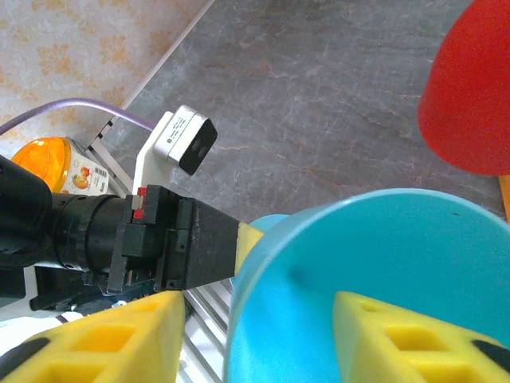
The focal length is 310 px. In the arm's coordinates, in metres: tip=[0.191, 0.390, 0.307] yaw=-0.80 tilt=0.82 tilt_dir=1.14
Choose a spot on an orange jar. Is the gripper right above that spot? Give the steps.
Orange jar: pixel (52, 159)
Going straight down, the gripper lands at: (350, 289)
Gap right in the image: about -0.369 m
Gap up in the image: about 0.169 m
Image right, in the arm's axes = (cos(yaw), sin(yaw)) = (cos(-0.80), sin(-0.80)) = (0.697, -0.717)
Image up, in the arm's axes = (-sin(yaw), cos(yaw)) = (0.717, 0.697)
Move = gap right * image right + gap up * image up = -0.369 * (0.697, -0.717) + 0.169 * (0.717, 0.697) = (-0.136, 0.382) m
Target = tip + move = (0.191, 0.390) + (-0.136, 0.382) = (0.055, 0.772) m
Length of the move = sqrt((-0.136)^2 + 0.382^2) = 0.405 m
Lined up (within 0.02 m)? 0.405 >= 0.02, so no
